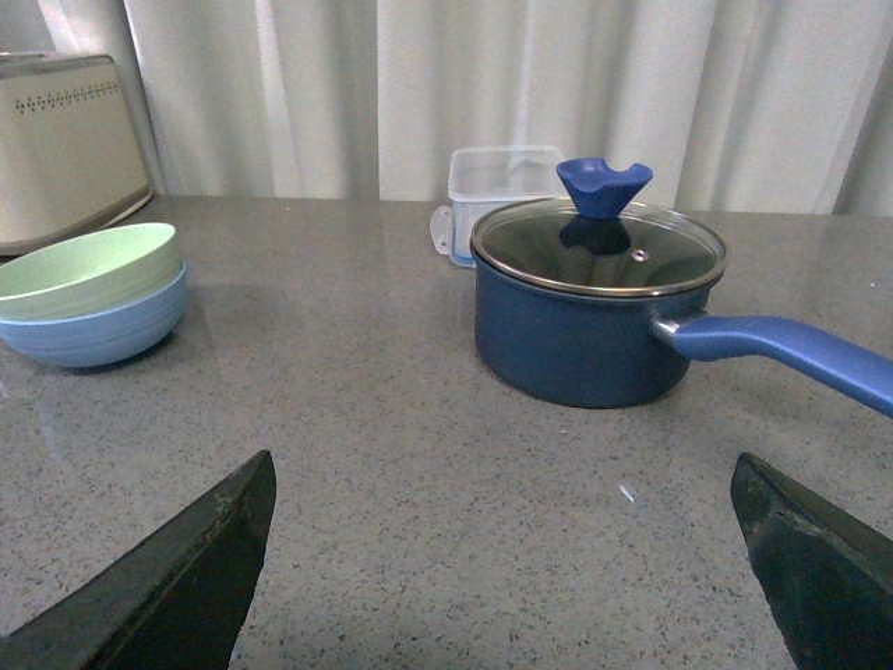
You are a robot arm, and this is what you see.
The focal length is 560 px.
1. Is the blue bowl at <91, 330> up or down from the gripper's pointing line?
To aim directly at the blue bowl at <91, 330>, the end effector must shift, in its own frame, down.
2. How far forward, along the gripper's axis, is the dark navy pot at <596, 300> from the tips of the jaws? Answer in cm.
The axial distance from the jaws to the dark navy pot at <596, 300> is 20.4 cm.
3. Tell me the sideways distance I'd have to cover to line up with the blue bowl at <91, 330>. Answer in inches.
To be in line with the blue bowl at <91, 330>, the fingertips should slide 9.4 in to the left.
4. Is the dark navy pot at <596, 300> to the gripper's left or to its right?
The dark navy pot at <596, 300> lies to the gripper's right.
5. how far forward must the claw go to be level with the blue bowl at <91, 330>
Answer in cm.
The forward offset of the blue bowl at <91, 330> from the gripper's fingertips along the tool axis is 23.7 cm.
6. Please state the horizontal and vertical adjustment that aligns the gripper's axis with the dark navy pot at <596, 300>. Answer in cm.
The alignment correction needed for the dark navy pot at <596, 300> in the end effector's frame is 7.5 cm to the right and 6.6 cm down.
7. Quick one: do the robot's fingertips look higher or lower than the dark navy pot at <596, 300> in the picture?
The robot's fingertips are lower in the picture.
